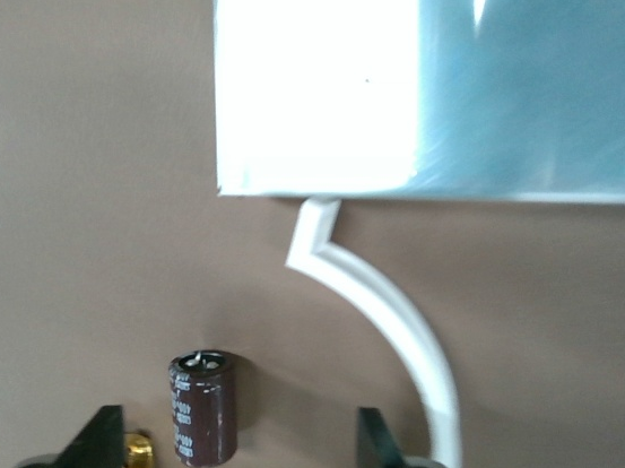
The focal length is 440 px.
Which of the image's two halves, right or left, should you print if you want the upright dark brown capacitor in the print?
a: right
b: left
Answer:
b: left
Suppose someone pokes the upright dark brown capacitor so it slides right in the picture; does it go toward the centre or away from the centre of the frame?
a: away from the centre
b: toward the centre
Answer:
b: toward the centre
